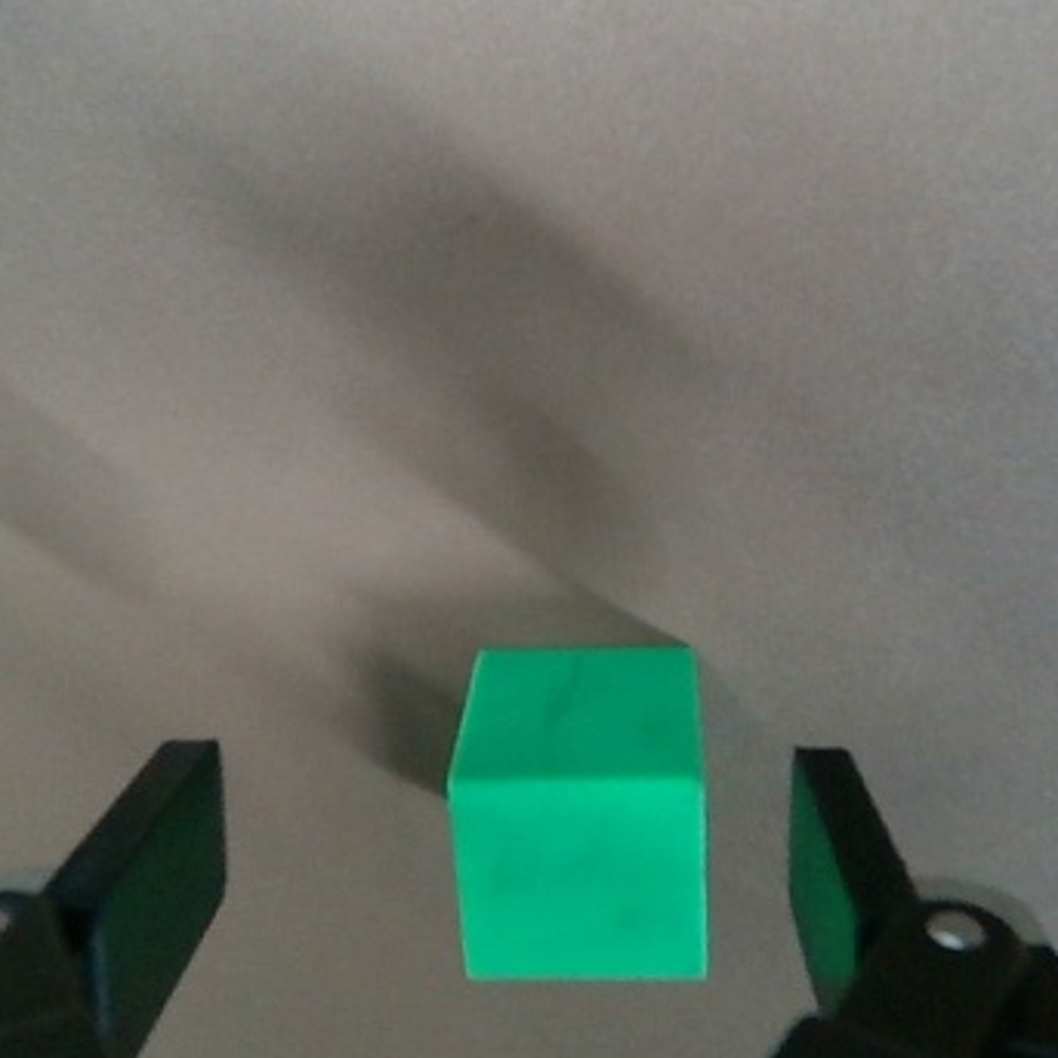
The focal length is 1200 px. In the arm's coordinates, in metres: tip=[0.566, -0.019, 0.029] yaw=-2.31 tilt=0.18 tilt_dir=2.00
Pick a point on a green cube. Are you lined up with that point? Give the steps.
Green cube: at (581, 775)
Going straight down, the gripper lands at: (505, 841)
Error right in the image ≈ 0.011 m
Error up in the image ≈ 0.019 m
Image right, in the arm's axes = (cos(yaw), sin(yaw)) = (cos(-2.31), sin(-2.31)) = (-0.674, -0.739)
Image up, in the arm's axes = (-sin(yaw), cos(yaw)) = (0.739, -0.674)
Move = error right × image right + error up × image up = 0.011 × (-0.674, -0.739) + 0.019 × (0.739, -0.674) = (0.007, -0.021) m
Target = tip + move = (0.566, -0.019) + (0.007, -0.021) = (0.573, -0.040) m
Distance to move = √(0.007² + (-0.021)²) = 0.022 m
Lined up (within 0.02 m)? 0.022 ≥ 0.02, so no
